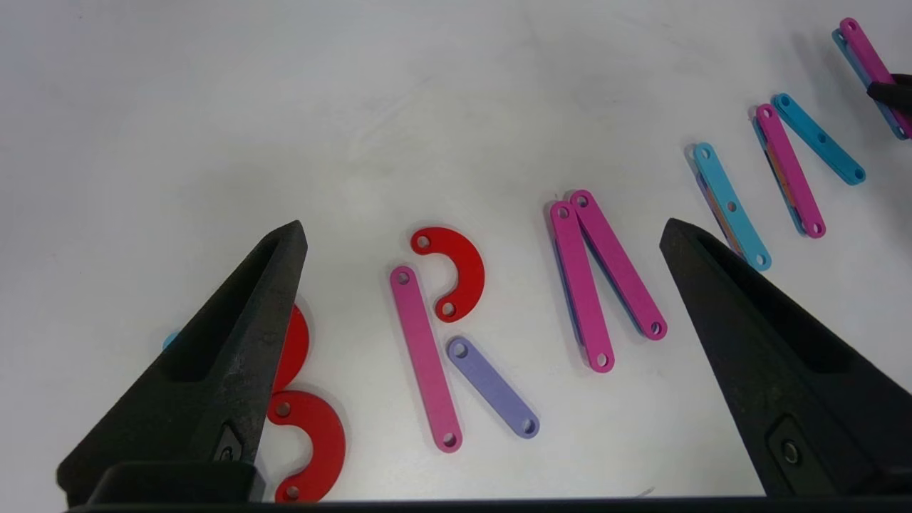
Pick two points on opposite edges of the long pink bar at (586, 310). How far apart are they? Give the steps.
True span ≈ 13.0 cm
Edge pixels: (558, 201), (603, 371)
Apparent span = √((603 - 558)² + (371 - 201)²) = 176 px
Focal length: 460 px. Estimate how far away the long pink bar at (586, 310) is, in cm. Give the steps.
Distance = focal length × true span / apparent span = 460 × 13.0 / 176 = 34.0 cm
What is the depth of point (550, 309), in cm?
34.3
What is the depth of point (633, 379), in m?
0.349
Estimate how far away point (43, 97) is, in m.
0.291
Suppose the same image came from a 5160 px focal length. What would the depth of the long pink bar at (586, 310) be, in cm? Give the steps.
Distance = focal length × true span / apparent span = 5160 × 13.0 / 176 = 381.1 cm
